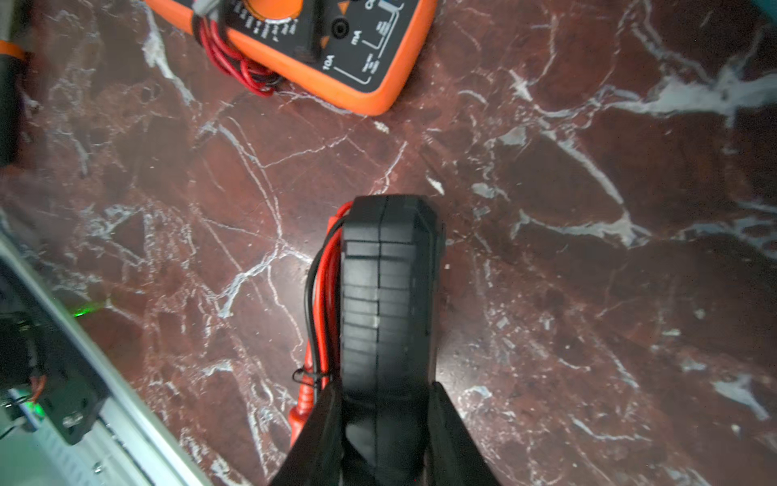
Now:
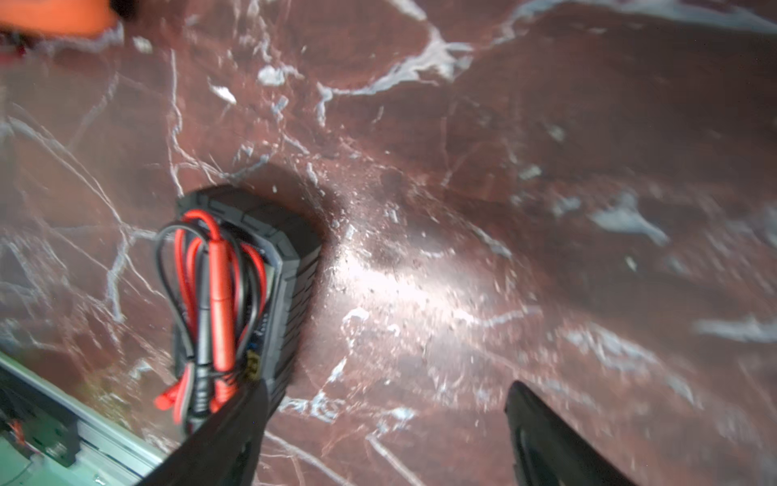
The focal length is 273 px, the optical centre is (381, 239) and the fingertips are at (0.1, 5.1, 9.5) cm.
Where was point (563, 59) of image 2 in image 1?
[717, 267]
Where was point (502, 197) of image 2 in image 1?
[643, 341]
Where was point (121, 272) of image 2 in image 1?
[254, 278]
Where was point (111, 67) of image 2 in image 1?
[343, 130]
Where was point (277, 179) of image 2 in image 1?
[454, 260]
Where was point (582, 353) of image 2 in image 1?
out of view
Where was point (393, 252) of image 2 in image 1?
[535, 352]
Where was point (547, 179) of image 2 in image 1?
[683, 342]
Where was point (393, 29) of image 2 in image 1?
[595, 200]
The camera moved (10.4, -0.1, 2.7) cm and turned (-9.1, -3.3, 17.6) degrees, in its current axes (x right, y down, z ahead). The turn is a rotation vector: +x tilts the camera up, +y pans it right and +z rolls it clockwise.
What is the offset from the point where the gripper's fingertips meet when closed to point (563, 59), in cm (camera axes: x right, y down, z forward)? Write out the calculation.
Match in image 1: (717, 267)
Lens distortion: small
Corrected for the turn = (717, 267) rotated by (9.1, 3.3, -17.6) degrees = (755, 108)
Shift in x = 755 − 563 = 192 px
Pixels from centre = 755 − 381 = 374 px
Depth = (focal length × move right − pixels from centre × move ahead) / shift = (273 × 10.4 − 374 × 2.7) / 192 = (2839.2 − 1009.8) / 192 = 1829.4 / 192 = 9.5 cm
Right of the camera ≈ 6.4 cm
Down from the camera ≈ -5.9 cm
From the fingertips = (right, down, depth) − fingertips = (6.4, -5.9, 9.5) − (0.1, 5.1, 9.5) = (6.3, -11.0, 0.0) cm
Would closing now pinch that exact spot? no
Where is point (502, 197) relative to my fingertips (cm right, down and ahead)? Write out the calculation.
Match in image 1: (643, 341)
Lens distortion: small
Corrected for the turn = (643, 341) rotated by (9.1, 3.3, -17.6) degrees = (681, 211)
Shift in x = 681 − 502 = 179 px
Pixels from centre = 681 − 381 = 300 px
Depth = (focal length × move right − pixels from centre × move ahead) / shift = (273 × 10.4 − 300 × 2.7) / 179 = (2839.2 − 810) / 179 = 2029.2 / 179 = 11.3 cm
Right of the camera = (x − centre x) × depth / focal length = (502 − 381) × 11.3 / 273 = 5.0 cm
Down from the camera = (y − centre y) × depth / focal length = (197 − 239) × 11.3 / 273 = -1.7 cm
From the fingertips = (right, down, depth) − fingertips = (5.0, -1.7, 11.3) − (0.1, 5.1, 9.5) = (4.9, -6.8, 1.8) cm
Would closing now pinch that exact spot? no
